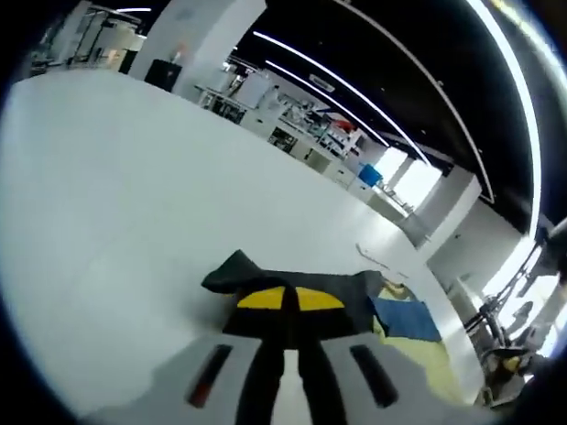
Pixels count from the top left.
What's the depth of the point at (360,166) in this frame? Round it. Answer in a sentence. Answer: It's 2.8 meters away.
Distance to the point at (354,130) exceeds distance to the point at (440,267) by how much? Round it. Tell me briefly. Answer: About 2.5 meters.
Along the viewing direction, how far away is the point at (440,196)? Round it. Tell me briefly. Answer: About 3.5 meters from the camera.
